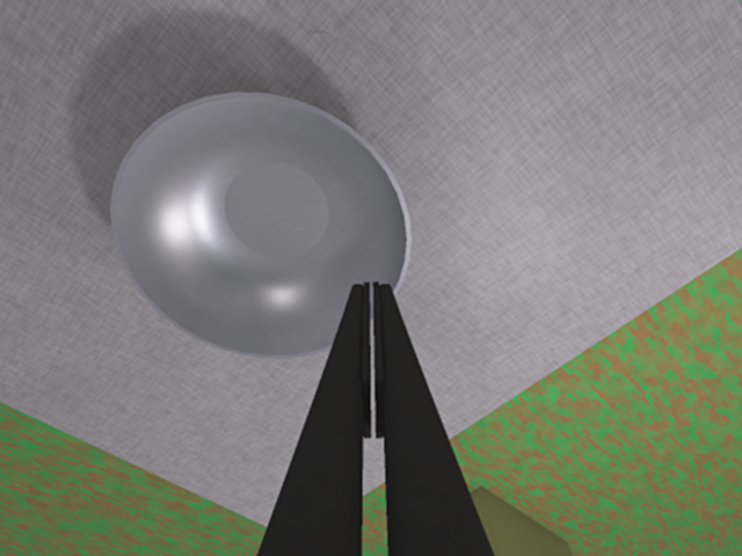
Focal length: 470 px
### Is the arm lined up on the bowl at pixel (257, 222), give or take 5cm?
no

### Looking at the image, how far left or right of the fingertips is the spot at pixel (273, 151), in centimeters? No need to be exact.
Roughly 7cm left.

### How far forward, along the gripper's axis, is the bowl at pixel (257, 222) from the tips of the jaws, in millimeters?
About 228mm.

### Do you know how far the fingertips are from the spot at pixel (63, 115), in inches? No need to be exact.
12in, roughly.

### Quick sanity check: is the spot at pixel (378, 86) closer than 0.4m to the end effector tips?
yes

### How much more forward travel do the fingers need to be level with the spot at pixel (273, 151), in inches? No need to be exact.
Approx. 9in.

